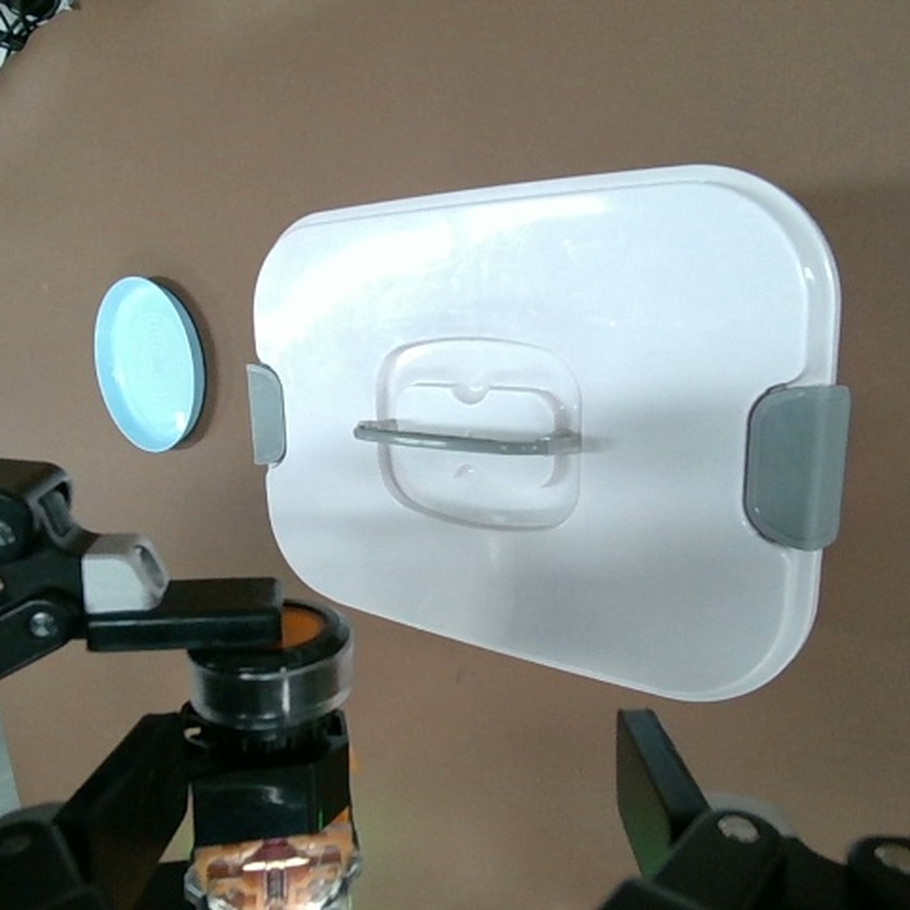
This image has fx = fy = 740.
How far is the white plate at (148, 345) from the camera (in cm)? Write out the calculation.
Real size ≈ 18.3 cm
Edges: (149, 281), (149, 450)
Size in pixels = 450 - 281 = 169 px
Depth = focal length * real size / size in pixels = 740 * 18.3 / 169 = 80.1 cm
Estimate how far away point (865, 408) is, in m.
0.407
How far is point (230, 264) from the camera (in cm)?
69.0
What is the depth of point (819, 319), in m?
0.281
